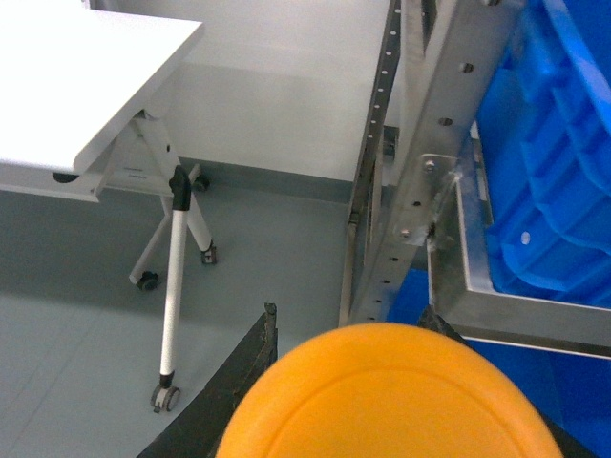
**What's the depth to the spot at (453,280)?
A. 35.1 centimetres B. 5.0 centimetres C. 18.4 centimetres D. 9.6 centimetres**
A.

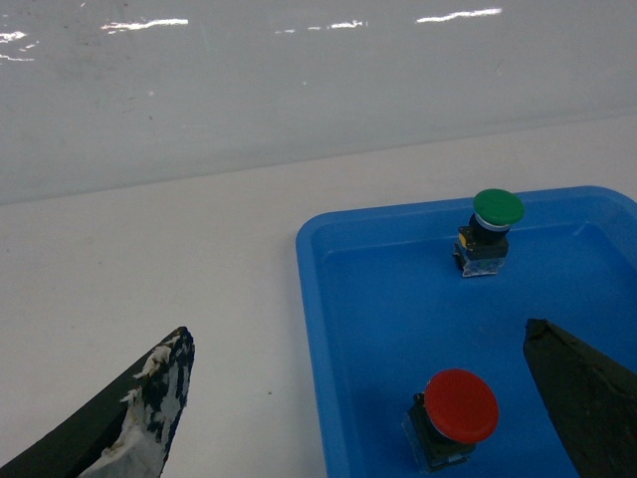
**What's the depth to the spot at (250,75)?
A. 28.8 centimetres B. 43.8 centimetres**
B.

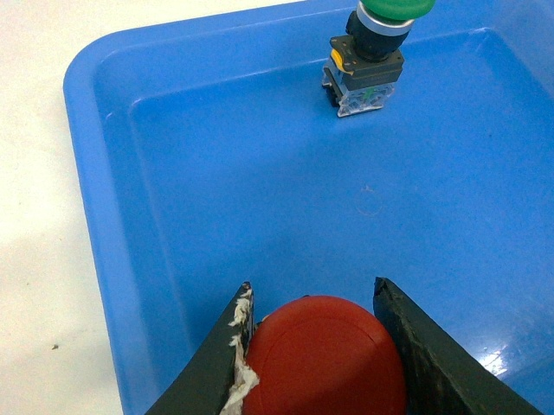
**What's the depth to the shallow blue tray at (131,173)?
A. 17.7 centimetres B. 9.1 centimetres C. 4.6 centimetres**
A.

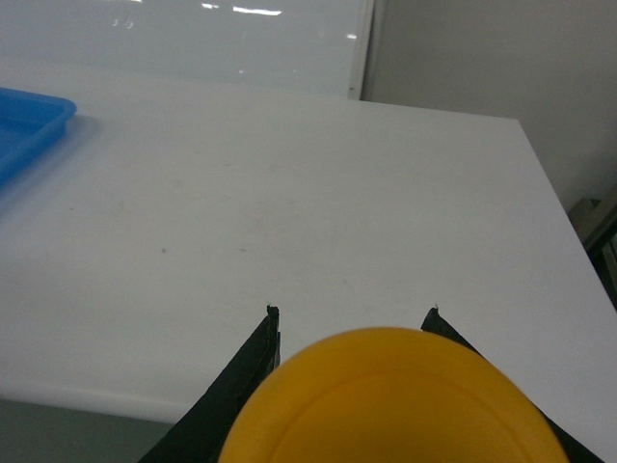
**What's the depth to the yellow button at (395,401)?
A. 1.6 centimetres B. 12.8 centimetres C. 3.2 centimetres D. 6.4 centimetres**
D.

